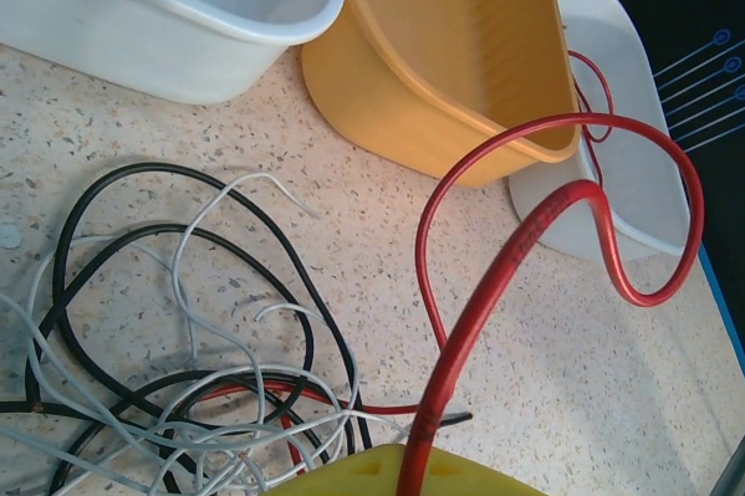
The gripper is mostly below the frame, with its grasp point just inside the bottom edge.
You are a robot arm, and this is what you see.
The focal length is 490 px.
fingertip distance (the white tub near 187,50) (cm) ... 14.9
end effector to the orange bin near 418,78 axial (cm) ... 14.9
the orange bin horizontal offset from tool tip (cm; use signs: + is right) ... 0.4
